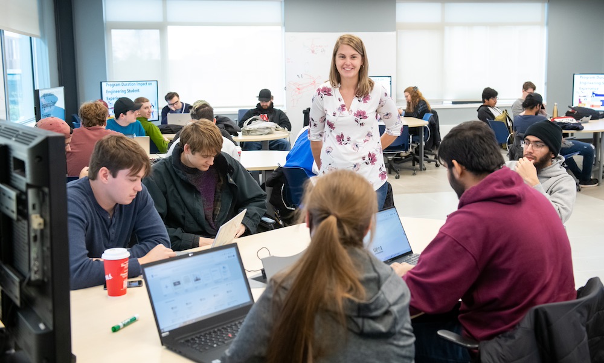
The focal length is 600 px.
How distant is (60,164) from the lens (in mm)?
949

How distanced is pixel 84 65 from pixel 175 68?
4.77ft

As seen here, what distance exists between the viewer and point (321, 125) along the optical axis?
3.39 metres

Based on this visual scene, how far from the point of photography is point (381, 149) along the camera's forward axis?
3.36 meters

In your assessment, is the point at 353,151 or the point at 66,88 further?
the point at 66,88

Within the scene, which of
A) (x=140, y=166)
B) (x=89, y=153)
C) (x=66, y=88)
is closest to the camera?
(x=140, y=166)

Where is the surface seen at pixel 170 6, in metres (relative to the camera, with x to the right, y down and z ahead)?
(-2.20, -2.92, 9.98)

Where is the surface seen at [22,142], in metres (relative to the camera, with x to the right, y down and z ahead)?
(-0.47, -0.07, 1.00)

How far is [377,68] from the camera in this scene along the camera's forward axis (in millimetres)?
10625

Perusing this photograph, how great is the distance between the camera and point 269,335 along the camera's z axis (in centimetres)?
123

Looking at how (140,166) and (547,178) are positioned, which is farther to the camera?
(547,178)

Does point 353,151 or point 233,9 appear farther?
point 233,9

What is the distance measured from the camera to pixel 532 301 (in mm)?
1744

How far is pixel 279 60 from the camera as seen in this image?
34.4 feet

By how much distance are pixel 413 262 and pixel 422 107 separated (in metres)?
6.98

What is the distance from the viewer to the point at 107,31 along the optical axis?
32.4 feet

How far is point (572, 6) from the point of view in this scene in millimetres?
11180

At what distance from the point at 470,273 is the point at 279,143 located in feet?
20.3

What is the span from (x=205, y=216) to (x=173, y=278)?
4.30 feet

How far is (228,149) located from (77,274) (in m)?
2.45

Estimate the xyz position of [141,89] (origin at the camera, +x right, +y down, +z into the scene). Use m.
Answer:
(-2.47, -1.42, 9.18)

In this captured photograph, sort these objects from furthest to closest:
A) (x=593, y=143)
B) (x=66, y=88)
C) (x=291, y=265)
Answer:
(x=66, y=88) > (x=593, y=143) > (x=291, y=265)

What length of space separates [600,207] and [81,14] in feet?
26.3
